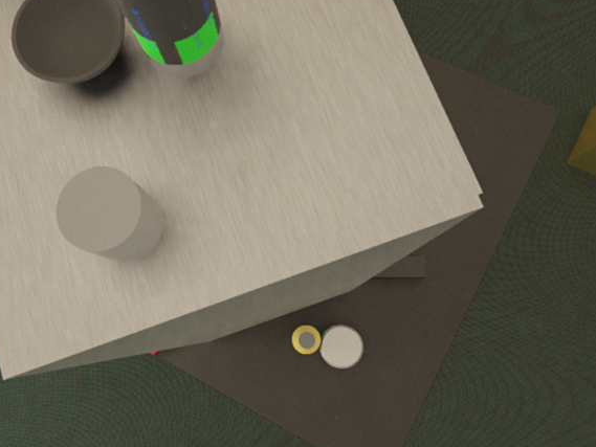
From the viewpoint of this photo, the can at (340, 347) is 891 millimeters away.
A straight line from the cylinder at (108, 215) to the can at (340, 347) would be 723 millimeters long.
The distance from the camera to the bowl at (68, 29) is 308 millimeters.
